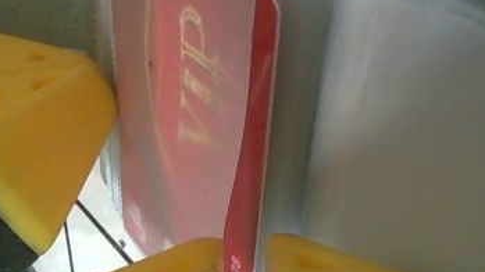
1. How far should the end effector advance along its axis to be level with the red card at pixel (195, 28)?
roughly 0.7 in
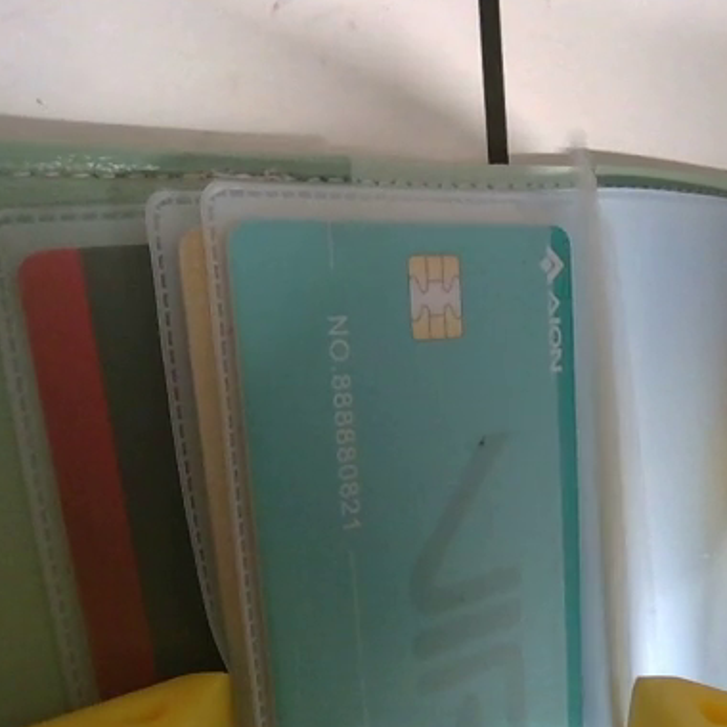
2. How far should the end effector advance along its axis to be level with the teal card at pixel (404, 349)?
roughly 1.1 in
